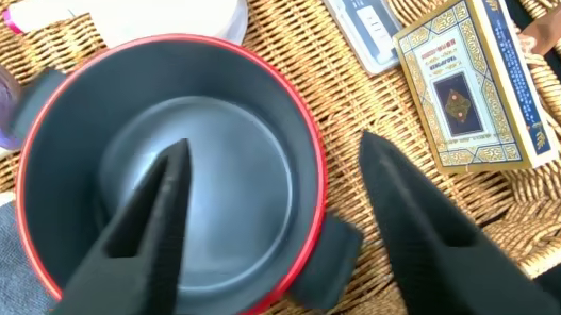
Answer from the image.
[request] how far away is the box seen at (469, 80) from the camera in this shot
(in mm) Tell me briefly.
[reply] Measured from the camera, the box seen at (469, 80) is 184mm away.
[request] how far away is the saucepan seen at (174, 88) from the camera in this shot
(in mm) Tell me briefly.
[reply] Measured from the camera, the saucepan seen at (174, 88) is 210mm away.
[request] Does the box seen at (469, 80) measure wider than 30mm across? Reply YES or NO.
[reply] YES.
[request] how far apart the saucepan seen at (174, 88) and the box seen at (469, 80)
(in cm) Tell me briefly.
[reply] The straight-line distance between the saucepan seen at (174, 88) and the box seen at (469, 80) is 16.7cm.
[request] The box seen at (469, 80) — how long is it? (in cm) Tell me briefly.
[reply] Judging from the image, the box seen at (469, 80) is about 9.4cm long.
